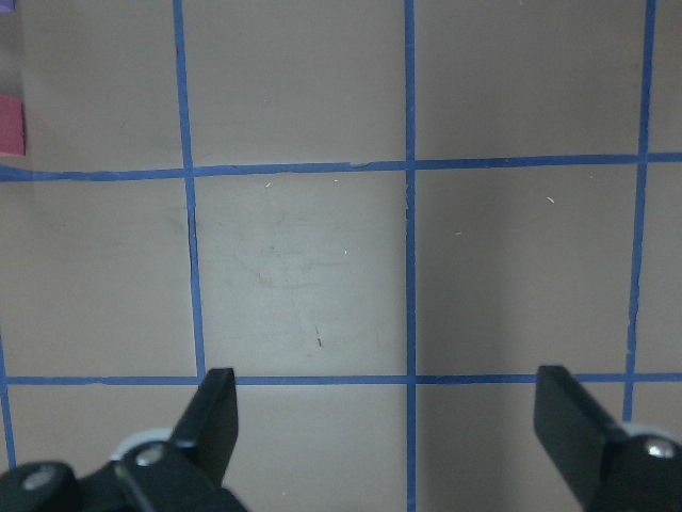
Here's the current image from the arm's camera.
> which is deeper the surface at (467, 68) or the surface at (661, 447)
Reply in plain English.
I'd go with the surface at (467, 68).
> Determine whether the surface at (216, 477) or the surface at (55, 22) is closer to the camera. Reply in plain English.
The surface at (216, 477) is in front.
> Camera-to-surface at (606, 95) range? A rough figure will do. Reply in plain English.
I'd estimate 509 mm.
